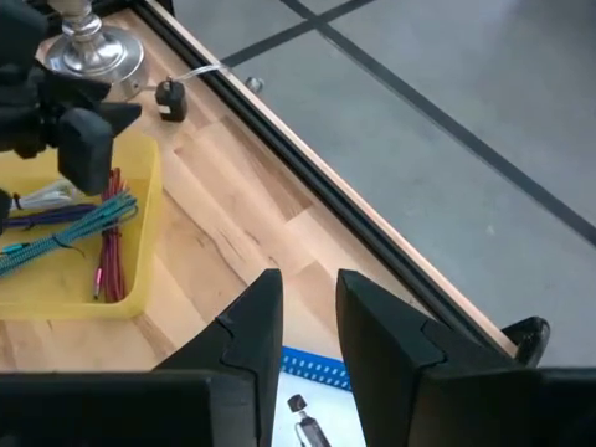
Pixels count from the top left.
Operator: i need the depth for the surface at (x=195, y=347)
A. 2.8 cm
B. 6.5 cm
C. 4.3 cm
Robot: B
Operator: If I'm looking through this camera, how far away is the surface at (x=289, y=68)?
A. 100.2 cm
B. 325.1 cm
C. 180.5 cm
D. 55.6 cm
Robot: C
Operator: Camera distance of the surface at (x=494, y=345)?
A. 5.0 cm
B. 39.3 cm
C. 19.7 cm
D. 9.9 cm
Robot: B
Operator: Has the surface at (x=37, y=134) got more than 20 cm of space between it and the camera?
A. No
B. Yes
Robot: B
